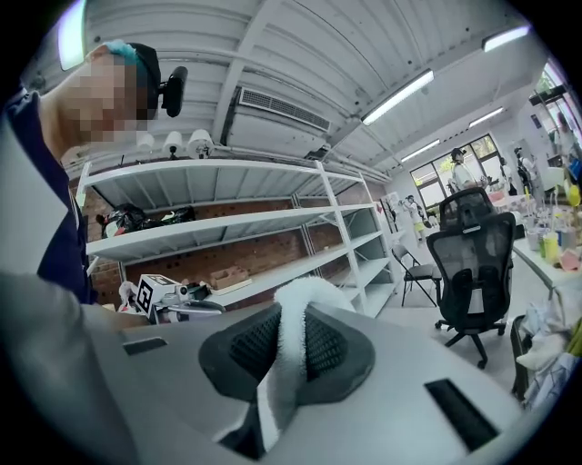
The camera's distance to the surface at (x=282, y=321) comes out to 9 centimeters.
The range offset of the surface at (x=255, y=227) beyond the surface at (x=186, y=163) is 45 centimeters.
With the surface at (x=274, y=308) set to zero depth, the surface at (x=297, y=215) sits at 92 centimeters.
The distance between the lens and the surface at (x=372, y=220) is 196 centimeters.
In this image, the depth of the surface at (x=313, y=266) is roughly 97 centimeters.
